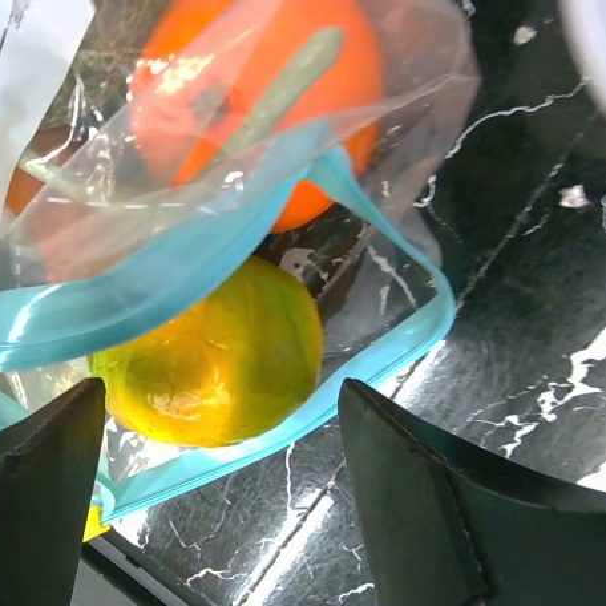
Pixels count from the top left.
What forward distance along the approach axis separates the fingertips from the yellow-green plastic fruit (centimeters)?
0.7 centimetres.
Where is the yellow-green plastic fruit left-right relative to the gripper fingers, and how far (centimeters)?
Left 0.2 centimetres.
